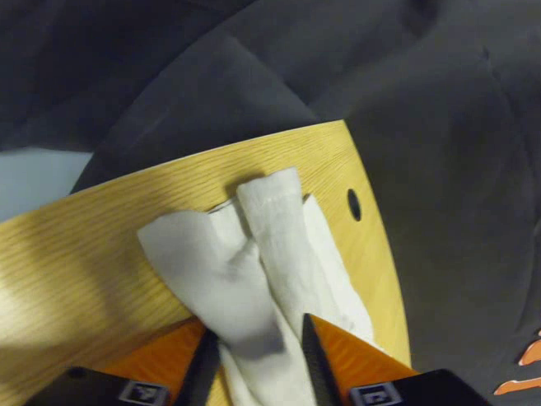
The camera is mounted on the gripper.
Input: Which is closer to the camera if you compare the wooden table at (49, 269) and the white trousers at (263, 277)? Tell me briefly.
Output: It's the wooden table.
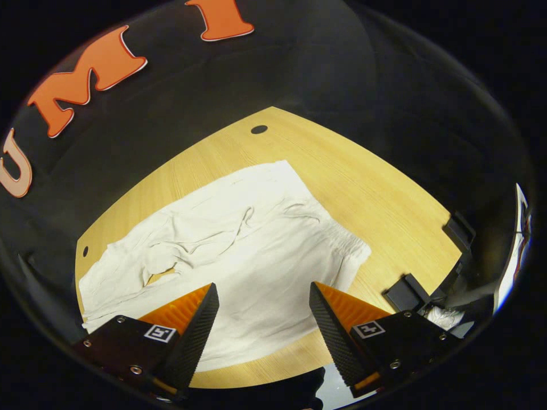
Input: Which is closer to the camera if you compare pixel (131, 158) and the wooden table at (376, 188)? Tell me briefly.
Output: It's the wooden table at (376, 188).
